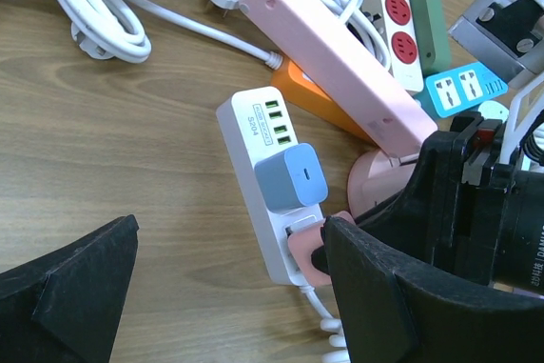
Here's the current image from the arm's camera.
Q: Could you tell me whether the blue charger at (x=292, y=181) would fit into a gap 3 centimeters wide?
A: nope
